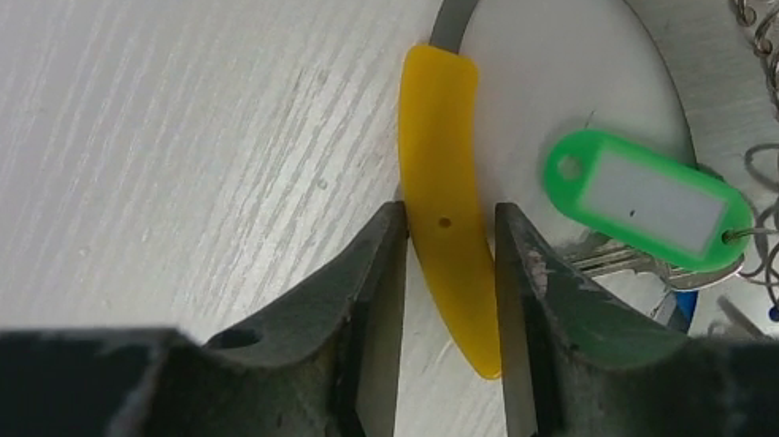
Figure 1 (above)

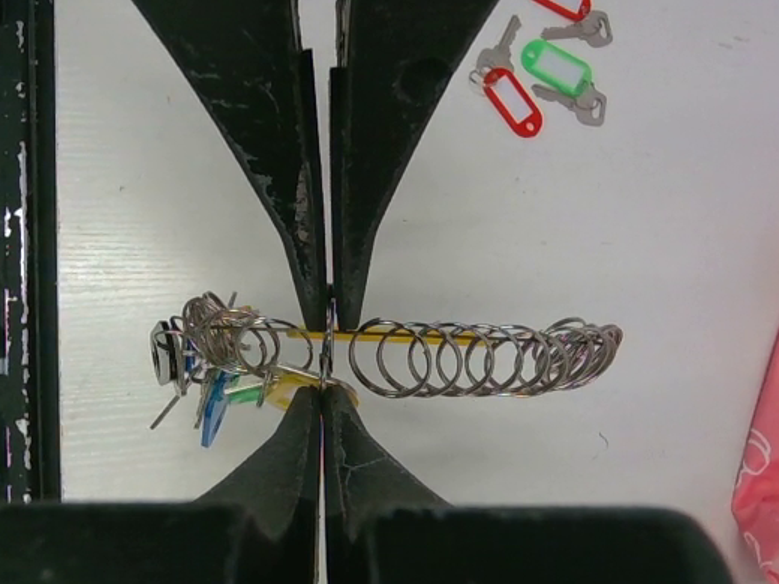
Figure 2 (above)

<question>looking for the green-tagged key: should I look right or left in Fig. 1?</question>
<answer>right</answer>
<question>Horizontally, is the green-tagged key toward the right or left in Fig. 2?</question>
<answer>right</answer>
